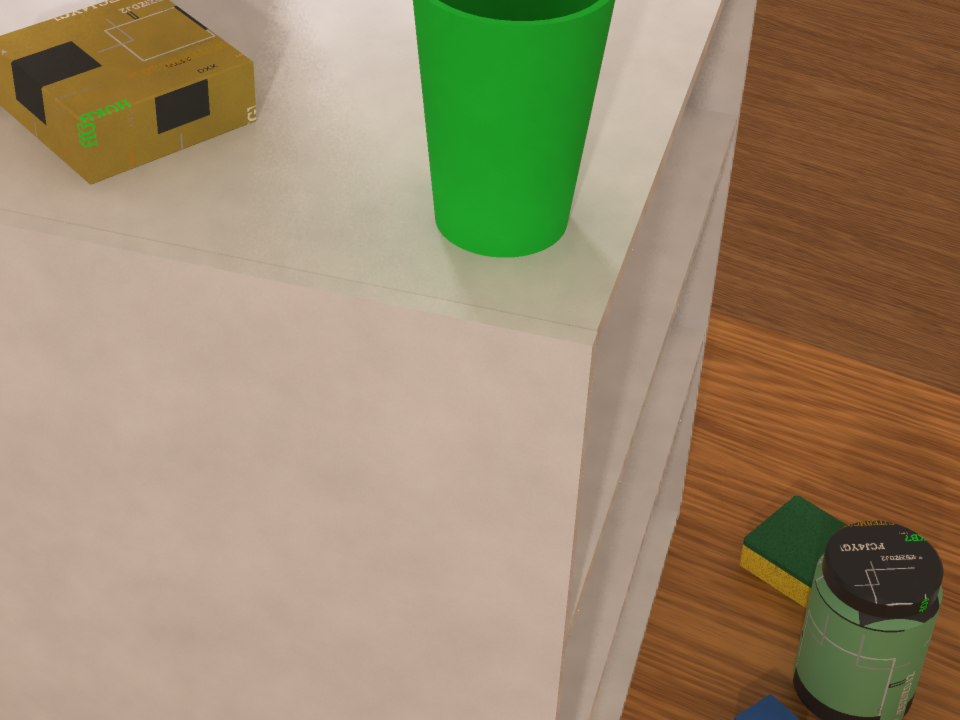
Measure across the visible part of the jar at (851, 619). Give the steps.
Actual span ~ 7.3 cm
Edge pixels: (807, 610), (930, 637)
Span in pixels = sqrt((930 - 807)**2 + (637 - 610)**2) = 126 px
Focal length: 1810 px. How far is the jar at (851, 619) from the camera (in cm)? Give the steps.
Distance = focal length * actual span / span in pixels = 1810 * 7.3 / 126 = 104.9 cm
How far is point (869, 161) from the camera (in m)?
2.920
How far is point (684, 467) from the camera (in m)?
1.228
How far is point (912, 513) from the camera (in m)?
1.274
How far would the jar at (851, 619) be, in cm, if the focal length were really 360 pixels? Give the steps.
Distance = focal length * actual span / span in pixels = 360 * 7.3 / 126 = 20.9 cm
